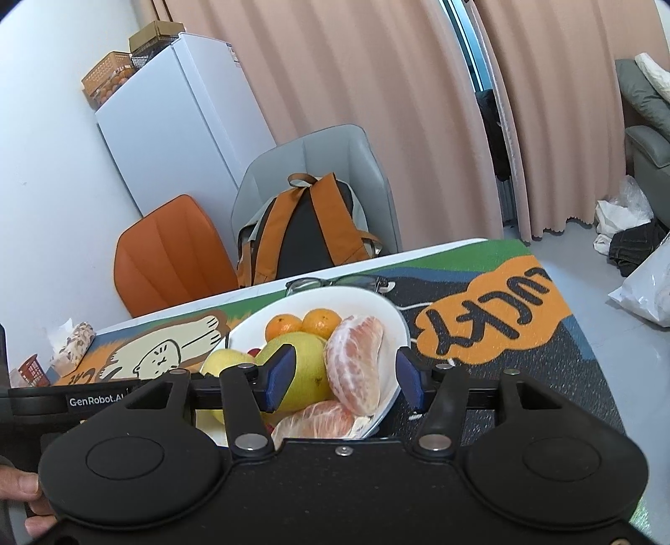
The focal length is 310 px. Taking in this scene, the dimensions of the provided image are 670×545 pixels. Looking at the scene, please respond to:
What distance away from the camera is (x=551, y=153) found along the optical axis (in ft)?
3.85

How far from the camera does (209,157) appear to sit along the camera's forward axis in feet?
3.18

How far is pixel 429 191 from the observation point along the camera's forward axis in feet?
4.61

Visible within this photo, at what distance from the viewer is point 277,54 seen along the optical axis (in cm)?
113.1

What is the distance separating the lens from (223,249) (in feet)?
3.31

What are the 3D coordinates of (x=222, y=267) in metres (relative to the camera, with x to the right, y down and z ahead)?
(-0.418, -0.031, 1.023)

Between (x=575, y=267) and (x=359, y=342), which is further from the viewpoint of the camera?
(x=575, y=267)

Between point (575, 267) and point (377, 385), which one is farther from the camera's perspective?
point (575, 267)

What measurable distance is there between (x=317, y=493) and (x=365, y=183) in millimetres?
666

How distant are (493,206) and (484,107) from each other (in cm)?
49.3

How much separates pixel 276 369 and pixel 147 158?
1.24m

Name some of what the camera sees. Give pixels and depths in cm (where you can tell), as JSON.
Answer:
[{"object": "fridge", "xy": [176, 125], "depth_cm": 90.2}, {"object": "glasses", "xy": [318, 283]}]

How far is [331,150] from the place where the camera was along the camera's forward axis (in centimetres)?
72.7

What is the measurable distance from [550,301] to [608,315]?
108.1cm

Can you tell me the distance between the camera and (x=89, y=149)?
874mm

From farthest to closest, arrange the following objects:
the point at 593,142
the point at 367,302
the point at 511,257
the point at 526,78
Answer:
the point at 593,142 > the point at 526,78 > the point at 511,257 > the point at 367,302

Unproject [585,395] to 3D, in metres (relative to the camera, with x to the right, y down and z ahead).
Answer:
(0.170, 0.084, 0.158)

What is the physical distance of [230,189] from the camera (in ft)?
3.38
